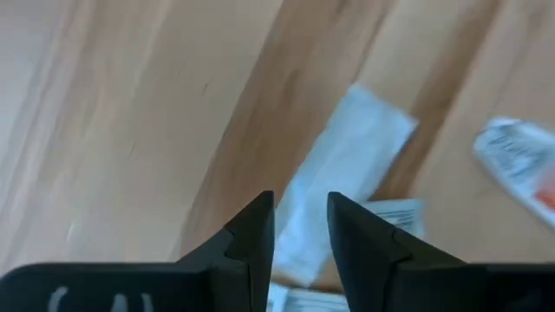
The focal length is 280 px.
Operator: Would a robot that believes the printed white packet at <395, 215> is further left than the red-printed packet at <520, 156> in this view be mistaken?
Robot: no
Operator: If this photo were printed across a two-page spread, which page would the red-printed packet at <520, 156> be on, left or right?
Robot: right
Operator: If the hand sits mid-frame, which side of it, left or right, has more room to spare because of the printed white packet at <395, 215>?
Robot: left
